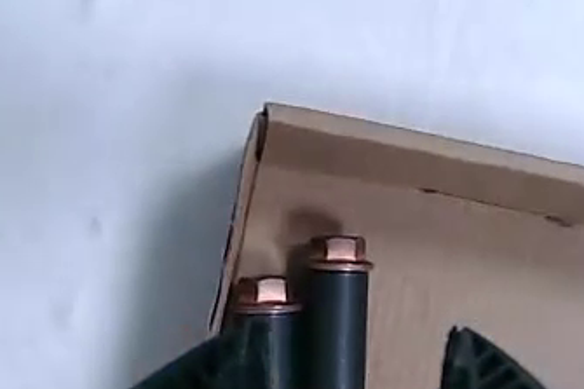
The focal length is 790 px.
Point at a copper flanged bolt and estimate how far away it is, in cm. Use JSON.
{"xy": [340, 267], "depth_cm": 20.0}
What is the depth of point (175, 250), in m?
0.22
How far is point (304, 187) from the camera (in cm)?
22.3
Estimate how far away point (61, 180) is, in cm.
21.4
